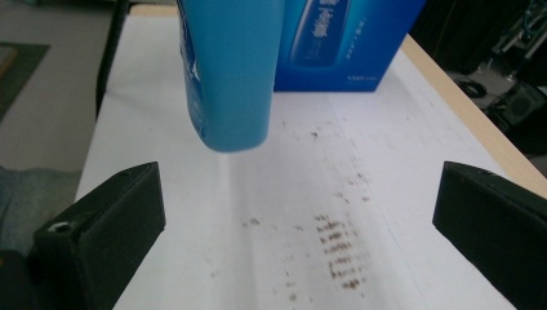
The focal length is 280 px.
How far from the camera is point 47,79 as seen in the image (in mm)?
1371

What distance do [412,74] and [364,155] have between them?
0.808 ft

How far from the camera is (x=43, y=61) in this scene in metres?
1.450

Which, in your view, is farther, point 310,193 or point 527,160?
point 527,160

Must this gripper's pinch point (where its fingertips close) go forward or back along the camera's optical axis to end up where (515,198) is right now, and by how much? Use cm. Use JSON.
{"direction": "back", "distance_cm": 4.4}

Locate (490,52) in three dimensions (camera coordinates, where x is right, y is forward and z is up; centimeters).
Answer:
(139.3, 178.0, 65.4)

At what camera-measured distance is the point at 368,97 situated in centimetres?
43.0

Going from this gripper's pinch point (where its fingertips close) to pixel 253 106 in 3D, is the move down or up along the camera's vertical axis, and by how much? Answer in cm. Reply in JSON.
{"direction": "up", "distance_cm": 3.1}

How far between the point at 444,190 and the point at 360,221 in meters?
0.210

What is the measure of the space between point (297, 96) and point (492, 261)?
352mm

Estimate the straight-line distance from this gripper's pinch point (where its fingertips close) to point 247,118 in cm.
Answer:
4.7

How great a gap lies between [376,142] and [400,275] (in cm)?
16.9

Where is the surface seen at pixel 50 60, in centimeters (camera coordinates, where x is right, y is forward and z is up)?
(-117.2, 146.8, 49.8)

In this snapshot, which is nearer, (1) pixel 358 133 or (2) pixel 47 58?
(1) pixel 358 133

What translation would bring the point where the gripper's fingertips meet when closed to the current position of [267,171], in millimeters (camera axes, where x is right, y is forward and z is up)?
(-15, 200, -12)

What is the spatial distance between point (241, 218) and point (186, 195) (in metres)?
0.060

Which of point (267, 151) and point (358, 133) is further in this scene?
point (358, 133)

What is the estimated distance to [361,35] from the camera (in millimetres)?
354

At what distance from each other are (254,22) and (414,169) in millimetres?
306

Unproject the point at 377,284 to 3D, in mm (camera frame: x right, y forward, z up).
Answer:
(93, 249, -116)

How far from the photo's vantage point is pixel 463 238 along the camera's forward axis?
0.082m

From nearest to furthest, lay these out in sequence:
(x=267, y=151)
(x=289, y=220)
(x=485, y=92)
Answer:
(x=289, y=220) < (x=267, y=151) < (x=485, y=92)

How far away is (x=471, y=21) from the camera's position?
62.99 inches

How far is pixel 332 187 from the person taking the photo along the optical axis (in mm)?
310

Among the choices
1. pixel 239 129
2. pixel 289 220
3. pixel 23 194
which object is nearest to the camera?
pixel 239 129

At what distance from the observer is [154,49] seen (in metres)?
0.432

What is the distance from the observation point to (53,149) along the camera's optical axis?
112.6cm
